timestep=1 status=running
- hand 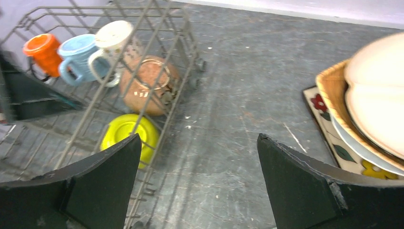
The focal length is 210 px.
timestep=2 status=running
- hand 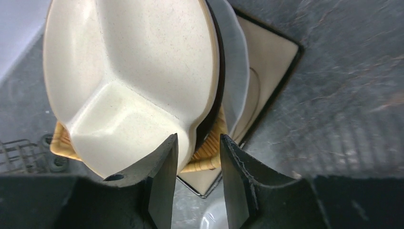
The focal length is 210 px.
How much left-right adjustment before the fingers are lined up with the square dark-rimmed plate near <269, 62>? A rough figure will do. right: 7 cm
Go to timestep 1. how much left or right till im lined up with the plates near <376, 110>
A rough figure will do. right: 25 cm
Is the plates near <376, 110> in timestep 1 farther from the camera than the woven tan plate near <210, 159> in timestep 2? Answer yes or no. yes
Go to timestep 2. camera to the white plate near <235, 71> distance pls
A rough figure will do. 18 cm
